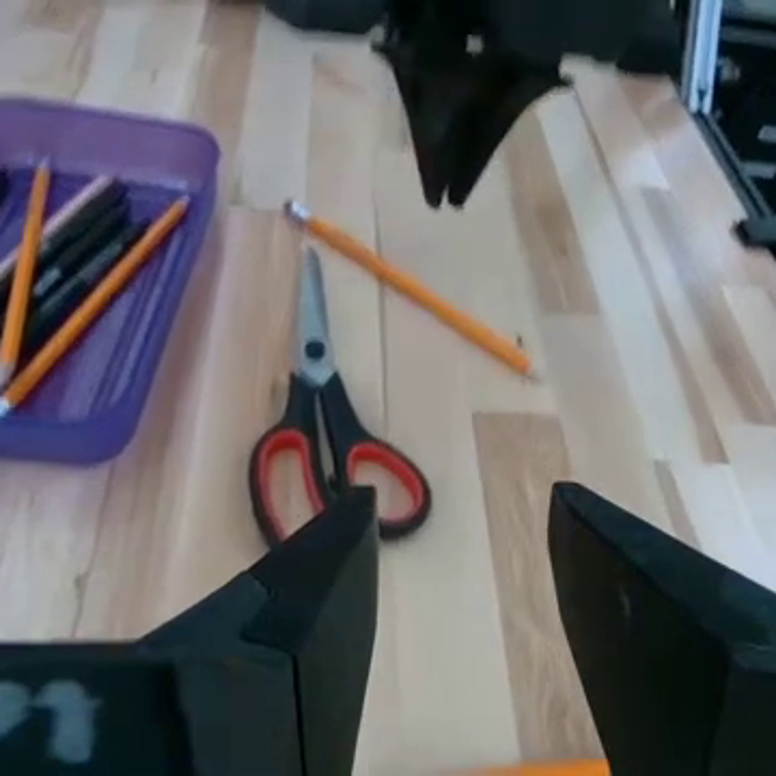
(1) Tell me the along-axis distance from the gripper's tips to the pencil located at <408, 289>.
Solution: Roughly 29.3 centimetres.
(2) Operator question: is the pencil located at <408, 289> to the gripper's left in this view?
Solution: Yes.
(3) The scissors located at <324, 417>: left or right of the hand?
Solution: Left.
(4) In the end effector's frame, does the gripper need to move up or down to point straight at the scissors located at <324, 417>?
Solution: Down.
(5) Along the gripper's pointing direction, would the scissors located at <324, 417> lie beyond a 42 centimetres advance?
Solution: No.
